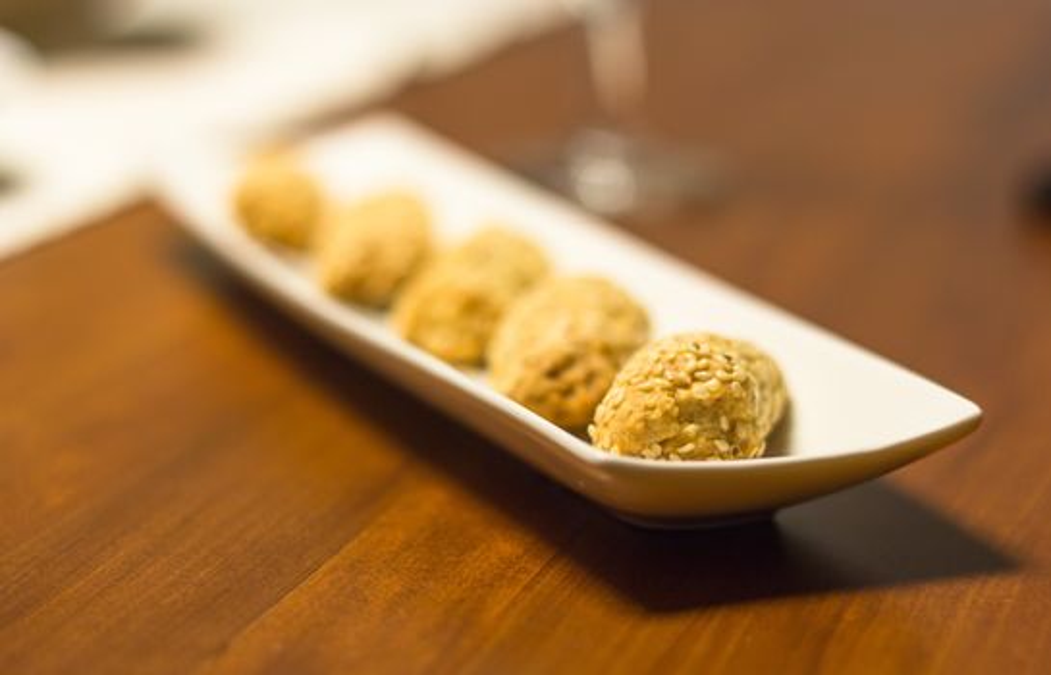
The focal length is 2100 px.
- Set the gripper width for the round cookie near (565,346): how wide is it? I need it in cm.
- 3.5 centimetres.
